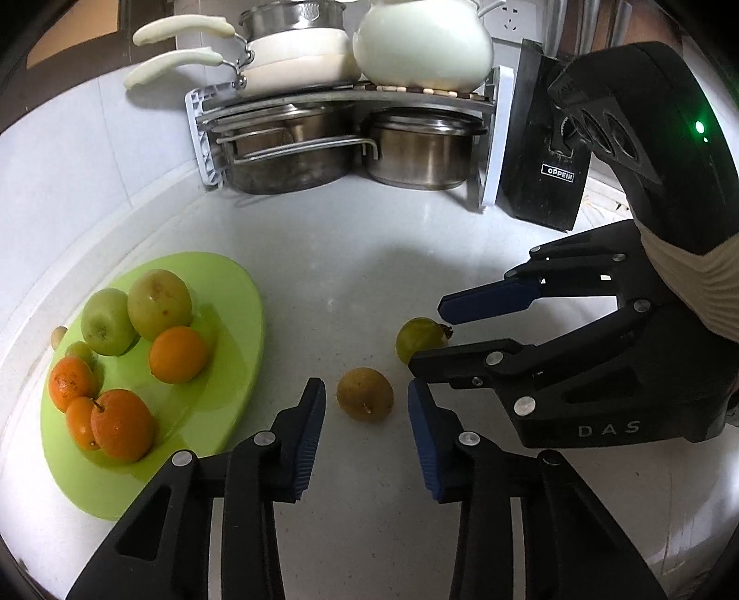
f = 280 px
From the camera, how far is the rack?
Around 29 cm
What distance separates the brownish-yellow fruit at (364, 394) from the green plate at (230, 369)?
Around 8 cm
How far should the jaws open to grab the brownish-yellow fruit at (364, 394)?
Around 3 cm
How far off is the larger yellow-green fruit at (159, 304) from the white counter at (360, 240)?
Around 17 cm
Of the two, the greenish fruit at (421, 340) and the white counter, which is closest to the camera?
The greenish fruit
